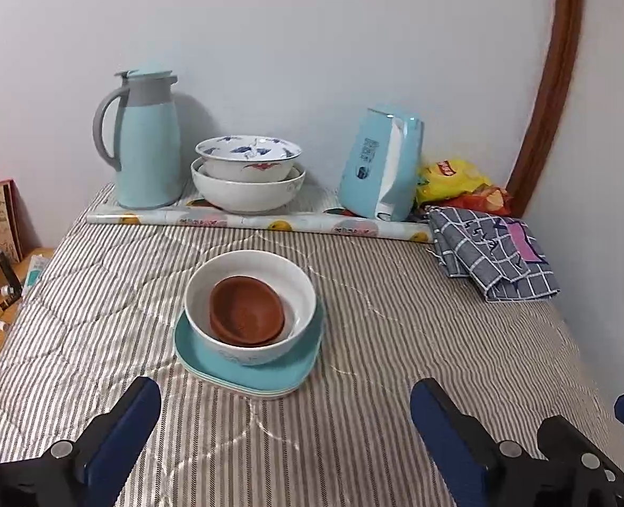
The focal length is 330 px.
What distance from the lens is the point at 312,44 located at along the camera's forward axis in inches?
20.78

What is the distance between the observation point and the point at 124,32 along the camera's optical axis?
437mm

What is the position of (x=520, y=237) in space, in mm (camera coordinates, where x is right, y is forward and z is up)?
(421, 561, 44)

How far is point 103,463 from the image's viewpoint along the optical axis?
0.191ft

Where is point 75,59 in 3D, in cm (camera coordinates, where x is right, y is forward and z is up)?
(-45.0, 43.5, 40.9)

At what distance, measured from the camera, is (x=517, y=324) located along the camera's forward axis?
1.466 feet

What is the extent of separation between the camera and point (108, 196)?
1.759 ft

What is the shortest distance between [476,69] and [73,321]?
34.05 inches

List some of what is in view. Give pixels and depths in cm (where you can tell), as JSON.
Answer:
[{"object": "larger white bowl", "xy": [249, 195], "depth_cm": 48.0}, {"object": "rolled patterned sheet", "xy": [260, 225], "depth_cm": 50.6}, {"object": "blue-patterned bowl", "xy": [249, 153]}, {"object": "light-blue tissue pack", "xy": [381, 166], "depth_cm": 53.3}, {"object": "light-blue thermos jug", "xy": [143, 145], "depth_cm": 45.4}, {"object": "folded checked cloth", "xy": [493, 256]}]

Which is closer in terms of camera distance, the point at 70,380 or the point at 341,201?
the point at 70,380

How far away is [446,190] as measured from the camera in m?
0.622

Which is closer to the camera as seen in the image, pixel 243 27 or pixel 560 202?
pixel 243 27

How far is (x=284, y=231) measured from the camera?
52.3 cm

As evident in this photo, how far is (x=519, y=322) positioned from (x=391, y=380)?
0.948ft

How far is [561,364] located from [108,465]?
58.6 centimetres

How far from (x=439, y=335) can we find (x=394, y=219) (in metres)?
0.250

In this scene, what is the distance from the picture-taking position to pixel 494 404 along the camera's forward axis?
317 millimetres
